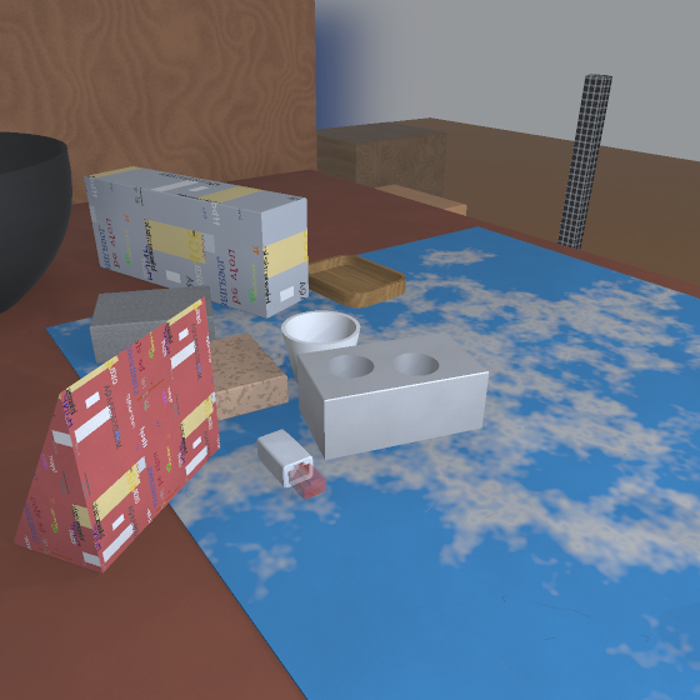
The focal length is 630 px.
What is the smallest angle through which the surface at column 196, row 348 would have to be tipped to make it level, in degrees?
90
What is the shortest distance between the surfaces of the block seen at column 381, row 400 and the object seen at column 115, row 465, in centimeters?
5
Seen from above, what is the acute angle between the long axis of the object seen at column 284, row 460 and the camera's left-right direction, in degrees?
55
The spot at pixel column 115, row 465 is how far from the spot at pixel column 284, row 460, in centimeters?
8
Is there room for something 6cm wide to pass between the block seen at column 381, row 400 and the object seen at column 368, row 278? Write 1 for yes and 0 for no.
1
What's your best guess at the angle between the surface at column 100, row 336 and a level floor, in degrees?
90
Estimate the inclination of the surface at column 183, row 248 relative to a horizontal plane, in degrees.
90
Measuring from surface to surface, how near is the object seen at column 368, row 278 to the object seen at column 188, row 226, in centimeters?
1
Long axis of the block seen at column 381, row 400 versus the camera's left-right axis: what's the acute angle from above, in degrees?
19
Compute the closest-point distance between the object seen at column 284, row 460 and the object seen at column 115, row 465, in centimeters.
2
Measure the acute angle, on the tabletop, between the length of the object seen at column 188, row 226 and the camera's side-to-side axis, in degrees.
34
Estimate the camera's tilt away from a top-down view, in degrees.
62
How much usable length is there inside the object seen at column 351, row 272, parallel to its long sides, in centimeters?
7
